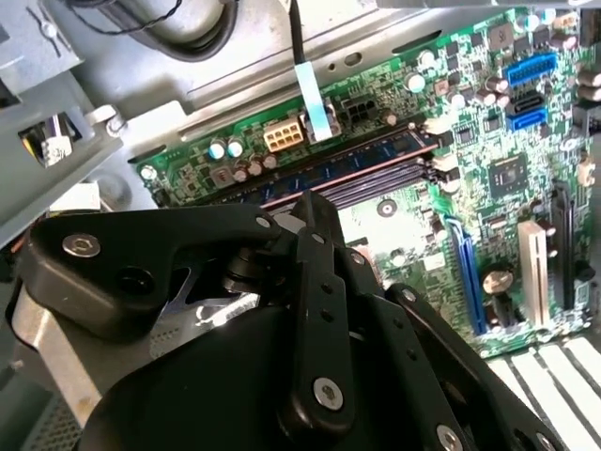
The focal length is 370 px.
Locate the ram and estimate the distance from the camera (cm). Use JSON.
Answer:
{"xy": [347, 167], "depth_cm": 18.0}

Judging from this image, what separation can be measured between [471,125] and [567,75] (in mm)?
51

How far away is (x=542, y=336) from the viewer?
0.289 metres

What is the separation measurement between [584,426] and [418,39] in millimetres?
262

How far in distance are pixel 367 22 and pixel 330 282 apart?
0.152 metres

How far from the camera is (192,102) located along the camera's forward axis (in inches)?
8.00

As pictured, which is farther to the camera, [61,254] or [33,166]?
[33,166]

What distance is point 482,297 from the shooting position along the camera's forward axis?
263 mm

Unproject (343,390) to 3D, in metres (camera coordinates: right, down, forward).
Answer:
(0.008, 0.029, 0.065)

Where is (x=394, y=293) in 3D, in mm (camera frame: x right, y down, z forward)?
(30, 21, 115)

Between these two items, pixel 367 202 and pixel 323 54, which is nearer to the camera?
pixel 323 54

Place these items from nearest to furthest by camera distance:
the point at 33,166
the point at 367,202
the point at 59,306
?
the point at 59,306 < the point at 33,166 < the point at 367,202

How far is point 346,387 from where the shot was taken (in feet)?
0.214

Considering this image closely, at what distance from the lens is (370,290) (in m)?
0.107

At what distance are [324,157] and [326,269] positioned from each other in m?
0.105

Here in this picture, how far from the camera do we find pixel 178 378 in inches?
2.39

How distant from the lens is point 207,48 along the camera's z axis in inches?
7.24

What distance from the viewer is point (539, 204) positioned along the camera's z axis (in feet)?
0.735
